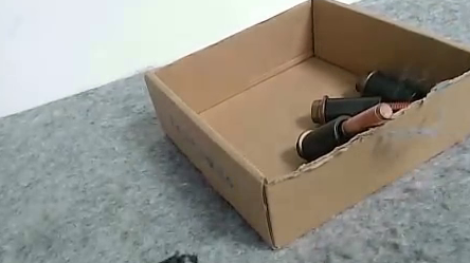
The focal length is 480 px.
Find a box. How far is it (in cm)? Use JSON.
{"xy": [367, 166], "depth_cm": 25.1}
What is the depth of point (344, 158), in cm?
23.8
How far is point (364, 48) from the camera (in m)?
0.34
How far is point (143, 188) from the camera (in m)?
0.32
